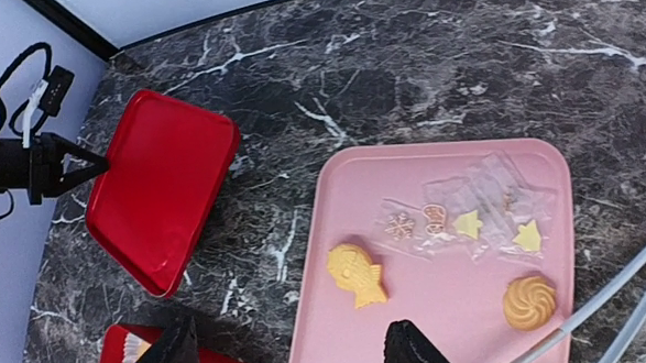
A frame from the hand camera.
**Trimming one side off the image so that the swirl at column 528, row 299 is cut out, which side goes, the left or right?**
Right.

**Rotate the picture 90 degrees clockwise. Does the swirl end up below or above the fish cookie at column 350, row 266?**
Below.

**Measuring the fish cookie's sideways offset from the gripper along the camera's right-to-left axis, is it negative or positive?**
Negative.

